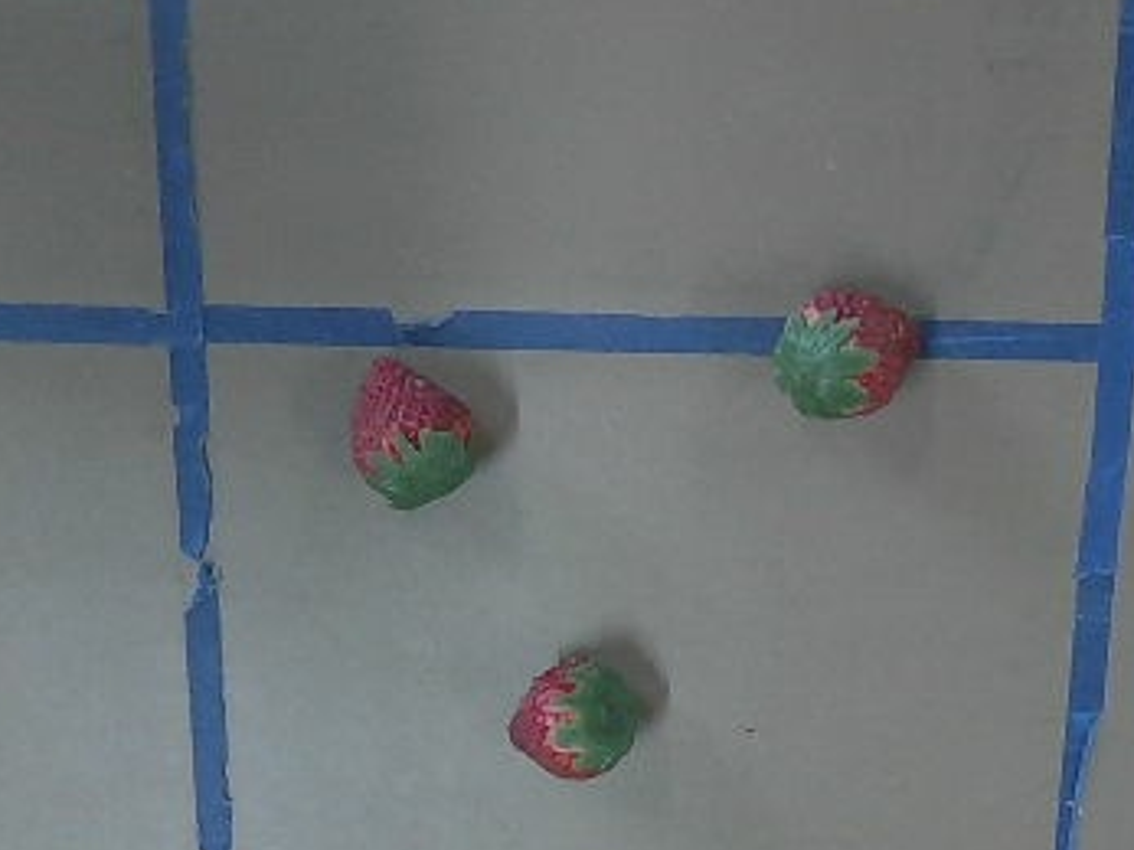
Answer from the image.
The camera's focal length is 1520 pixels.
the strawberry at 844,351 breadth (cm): 3
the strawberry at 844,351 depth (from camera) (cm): 36
